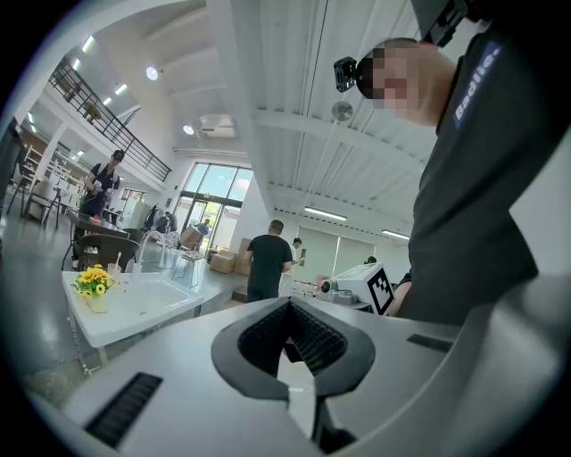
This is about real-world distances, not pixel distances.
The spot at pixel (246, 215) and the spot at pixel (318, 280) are twelve feet apart.
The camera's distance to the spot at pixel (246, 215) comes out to sixteen feet.
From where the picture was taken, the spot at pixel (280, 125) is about five feet away.
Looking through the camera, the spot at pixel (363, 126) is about four feet away.
